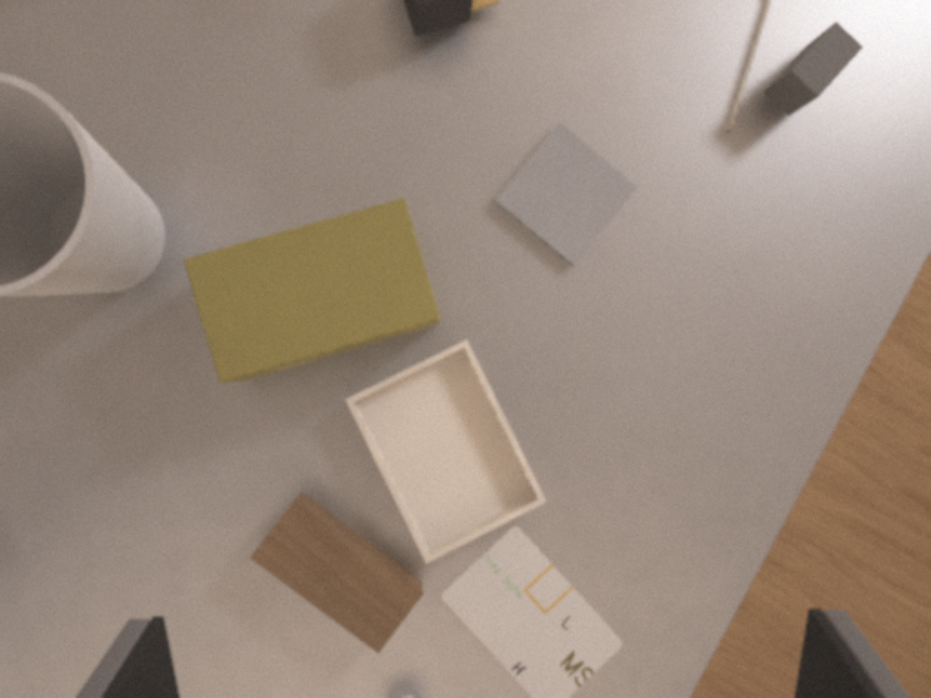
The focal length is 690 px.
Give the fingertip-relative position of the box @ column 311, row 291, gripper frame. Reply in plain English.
I'd say 7.5 centimetres left, 0.8 centimetres up and 21.2 centimetres forward.
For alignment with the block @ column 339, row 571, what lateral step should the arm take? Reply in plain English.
Roughly 6.7 centimetres left for the block @ column 339, row 571.
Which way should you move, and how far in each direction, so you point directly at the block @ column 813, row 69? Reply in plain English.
Translate 16.9 centimetres right and 10.5 centimetres up.
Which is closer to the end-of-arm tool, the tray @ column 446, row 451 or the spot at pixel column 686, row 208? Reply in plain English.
Looks like the tray.
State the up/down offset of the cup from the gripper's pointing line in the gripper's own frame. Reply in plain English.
That's 4.3 centimetres up, gripper frame.
